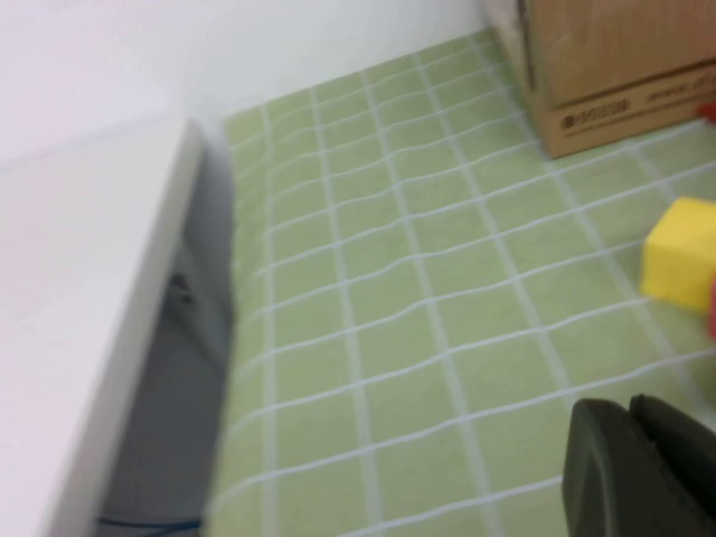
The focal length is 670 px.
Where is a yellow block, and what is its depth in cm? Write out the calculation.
Pixel: (679, 248)
Edges: (671, 301), (692, 198)
Span in pixels = sqrt((692 - 671)^2 + (301 - 198)^2) = 105 px
Actual span ≈ 5.1 cm
Depth = focal length * actual span / span in pixels = 670 * 5.1 / 105 = 32.5 cm
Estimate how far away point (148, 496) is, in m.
1.076
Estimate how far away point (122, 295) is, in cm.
46.1
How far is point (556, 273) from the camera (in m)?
0.371
